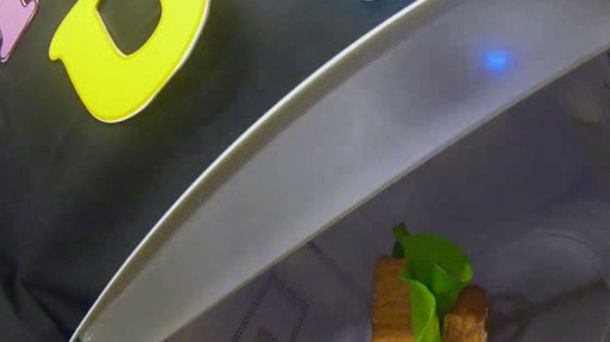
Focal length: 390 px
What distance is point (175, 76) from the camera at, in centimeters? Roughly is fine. 48 centimeters
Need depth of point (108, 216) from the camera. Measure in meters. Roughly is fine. 0.57 meters
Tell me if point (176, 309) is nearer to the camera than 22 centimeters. yes
